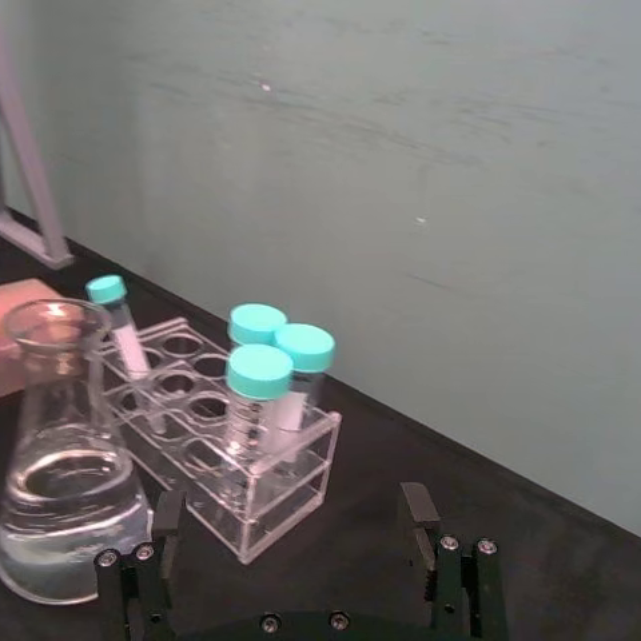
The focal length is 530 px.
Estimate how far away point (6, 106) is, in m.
0.543
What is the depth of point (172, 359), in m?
0.384
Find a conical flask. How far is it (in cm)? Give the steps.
Position in the image: (74, 504)
Edges: (68, 603), (83, 302)
Apparent span = √((83 − 68)² + (603 − 302)²) = 301 px
Real span ≈ 15.7 cm
Distance from the camera = focal length × real span / apparent span = 530 × 15.7 / 301 = 27.6 cm
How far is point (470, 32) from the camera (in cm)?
65.1
